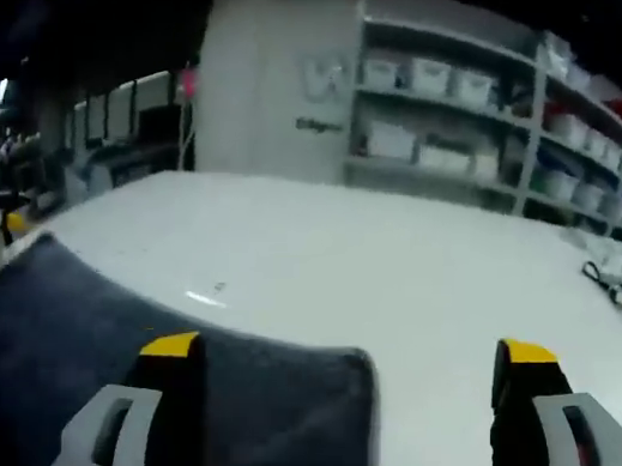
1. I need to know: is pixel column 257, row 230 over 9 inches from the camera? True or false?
true
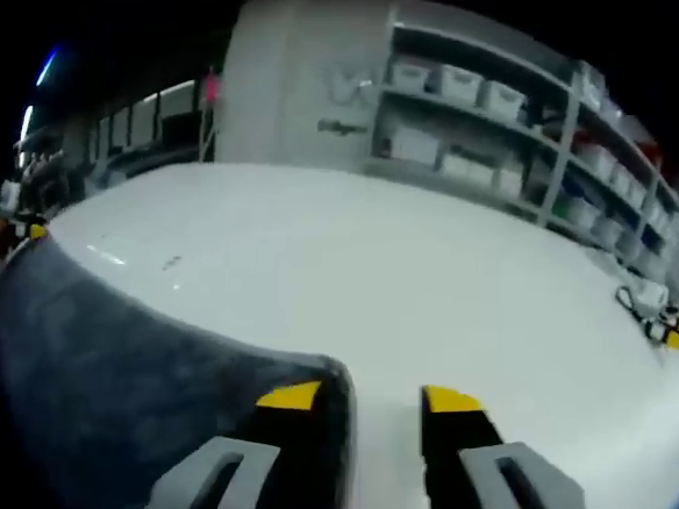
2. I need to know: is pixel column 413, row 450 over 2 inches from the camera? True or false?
true
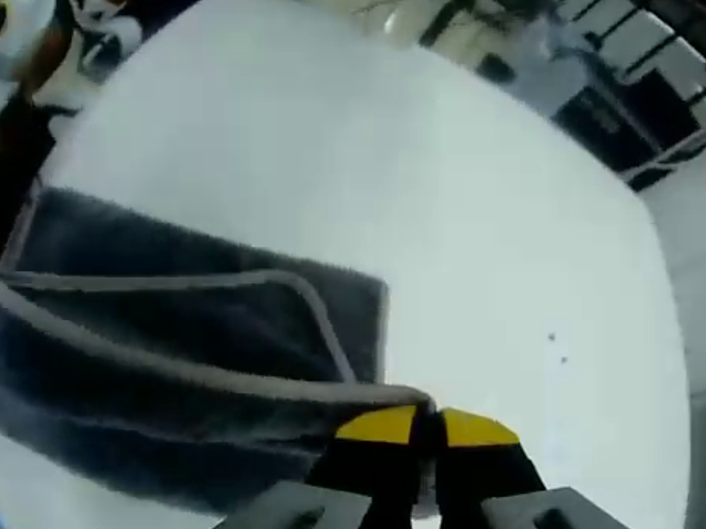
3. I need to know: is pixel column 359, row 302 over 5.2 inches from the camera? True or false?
true
